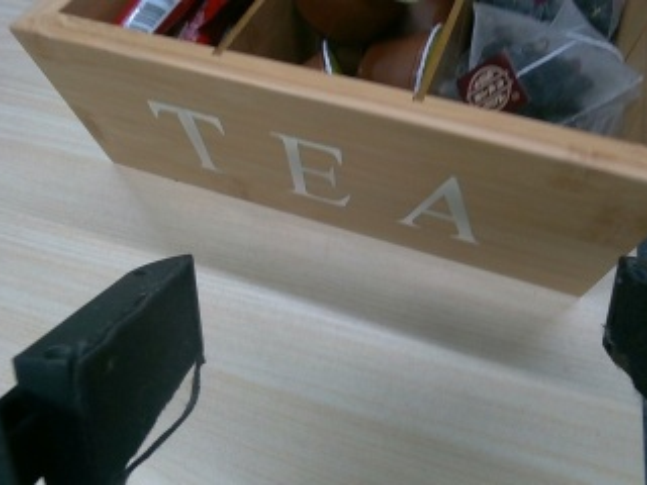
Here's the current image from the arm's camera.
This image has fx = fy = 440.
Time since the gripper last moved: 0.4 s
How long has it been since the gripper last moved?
It has been 0.4 seconds since the gripper last moved.
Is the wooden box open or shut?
The wooden box is open at the top, so its contents can be seen.
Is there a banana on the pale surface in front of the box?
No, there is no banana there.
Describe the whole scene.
A light wooden box with lettering on its front sits on a pale wood-grain surface. Its compartments hold red packets, some brown rounded items and translucent bags with dark contents. Black gripper fingers show at the left and right edges of the photo.
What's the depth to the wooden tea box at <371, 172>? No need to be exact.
Roughly 16 cm
